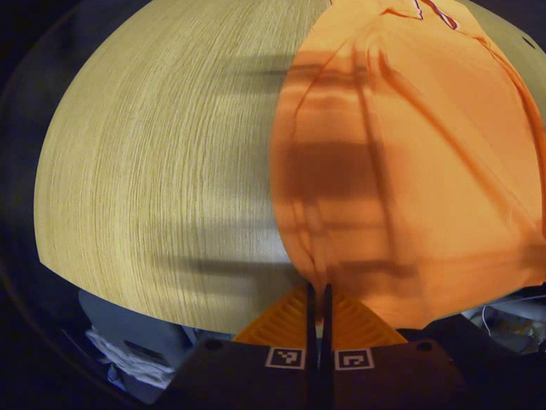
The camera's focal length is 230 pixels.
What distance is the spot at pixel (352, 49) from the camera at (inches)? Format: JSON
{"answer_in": 6}

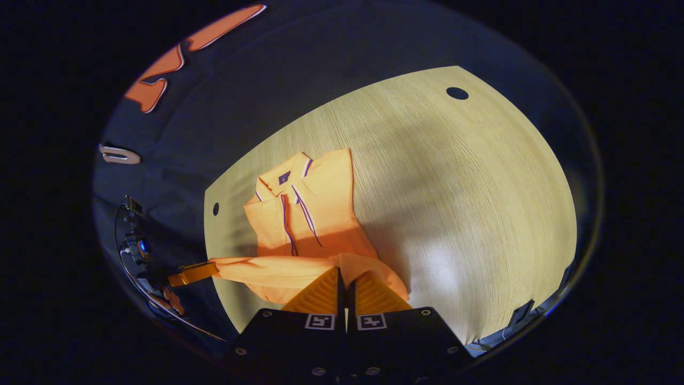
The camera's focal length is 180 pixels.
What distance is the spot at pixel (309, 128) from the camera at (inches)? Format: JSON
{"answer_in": 16}

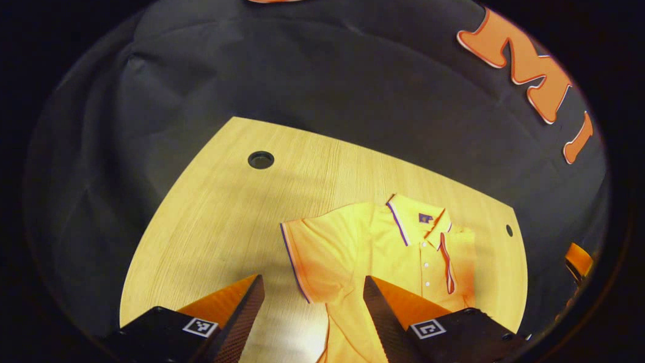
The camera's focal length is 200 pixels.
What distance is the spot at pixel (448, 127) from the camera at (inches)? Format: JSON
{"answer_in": 16}

